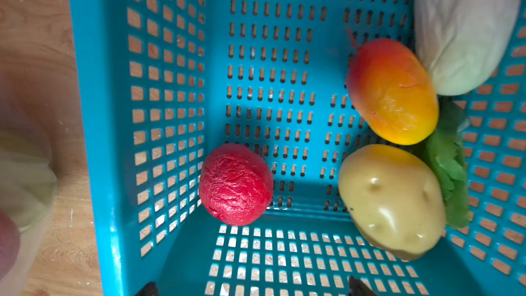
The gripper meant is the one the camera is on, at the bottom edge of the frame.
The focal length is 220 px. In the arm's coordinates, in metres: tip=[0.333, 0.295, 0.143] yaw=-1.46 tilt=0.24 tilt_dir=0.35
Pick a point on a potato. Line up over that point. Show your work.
Potato: pixel (391, 194)
Spot straight below the gripper: (257, 214)
Error right in the image ≈ 0.096 m
Error up in the image ≈ 0.014 m
Image right, in the arm's axes = (cos(yaw), sin(yaw)) = (cos(-1.46), sin(-1.46)) = (0.111, -0.994)
Image up, in the arm's axes = (-sin(yaw), cos(yaw)) = (0.994, 0.111)
Move = error right × image right + error up × image up = 0.096 × (0.111, -0.994) + 0.014 × (0.994, 0.111) = (0.025, -0.094) m
New position = tip + move = (0.333, 0.295) + (0.025, -0.094) = (0.358, 0.201) m
Distance to move = √(0.025² + (-0.094)²) = 0.097 m
Lined up before the move (within 0.02 m)? 0.097 ≥ 0.02, so no
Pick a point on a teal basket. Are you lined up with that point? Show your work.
Teal basket: pixel (212, 59)
Spot straight below the gripper: (257, 214)
Error right in the image ≈ -0.040 m
Error up in the image ≈ 0.108 m
Image right, in the arm's axes = (cos(yaw), sin(yaw)) = (cos(-1.46), sin(-1.46)) = (0.111, -0.994)
Image up, in the arm's axes = (-sin(yaw), cos(yaw)) = (0.994, 0.111)
Move = error right × image right + error up × image up = -0.040 × (0.111, -0.994) + 0.108 × (0.994, 0.111) = (0.103, 0.052) m
New position = tip + move = (0.333, 0.295) + (0.103, 0.052) = (0.436, 0.347) m
Distance to move = √(0.103² + 0.052²) = 0.115 m
Lined up (within 0.02 m)? 0.115 ≥ 0.02, so no
